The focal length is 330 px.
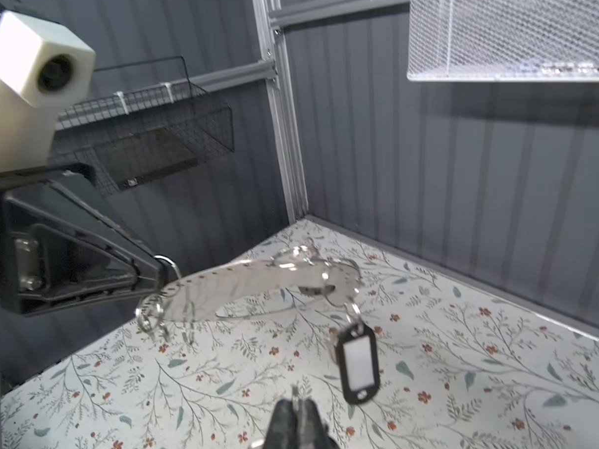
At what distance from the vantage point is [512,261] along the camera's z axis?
584mm

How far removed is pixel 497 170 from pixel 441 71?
210mm

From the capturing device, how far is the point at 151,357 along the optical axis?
0.584 metres

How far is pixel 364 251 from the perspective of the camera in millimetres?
755

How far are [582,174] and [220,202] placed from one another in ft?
2.274

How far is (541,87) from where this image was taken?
18.07 inches

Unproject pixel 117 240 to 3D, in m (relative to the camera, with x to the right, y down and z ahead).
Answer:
(-0.093, 0.008, 0.169)

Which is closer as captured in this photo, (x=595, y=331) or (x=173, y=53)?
(x=595, y=331)

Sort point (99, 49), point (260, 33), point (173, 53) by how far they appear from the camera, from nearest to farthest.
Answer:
point (99, 49), point (173, 53), point (260, 33)

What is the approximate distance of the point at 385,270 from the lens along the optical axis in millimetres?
686

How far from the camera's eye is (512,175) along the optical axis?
1.743 feet

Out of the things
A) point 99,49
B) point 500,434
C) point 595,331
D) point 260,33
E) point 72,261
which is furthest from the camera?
point 260,33

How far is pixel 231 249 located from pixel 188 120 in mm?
333

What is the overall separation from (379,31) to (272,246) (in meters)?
0.489

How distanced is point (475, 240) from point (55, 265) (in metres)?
0.638

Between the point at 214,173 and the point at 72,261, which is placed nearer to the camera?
the point at 72,261

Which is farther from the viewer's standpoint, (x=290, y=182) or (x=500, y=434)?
(x=290, y=182)

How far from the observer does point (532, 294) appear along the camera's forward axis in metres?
0.581

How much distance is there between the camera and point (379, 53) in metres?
0.623

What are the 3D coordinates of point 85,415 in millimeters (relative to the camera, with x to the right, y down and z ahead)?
(-327, 274, 504)

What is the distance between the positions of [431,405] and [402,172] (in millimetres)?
412

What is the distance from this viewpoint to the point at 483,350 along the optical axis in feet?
1.628

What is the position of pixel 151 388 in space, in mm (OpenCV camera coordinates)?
(-237, 246, 528)
